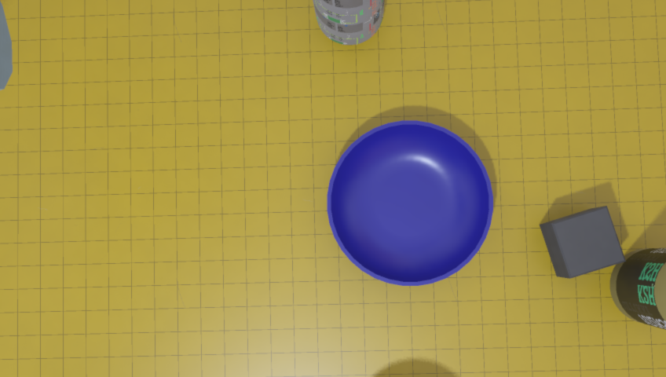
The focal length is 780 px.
Estimate how far from the lens the point at 374,13 is. Measure in millimeters.
554
How far does the point at 277,75 sit from the bowl at pixel 410,203 (millimeters)?
145
Could you estimate how far the bowl at pixel 410,203 is from the camera (millimeters)?
601
Are the camera and the cube at pixel 582,243 separated by more than 960 mm? Return a boolean.
false
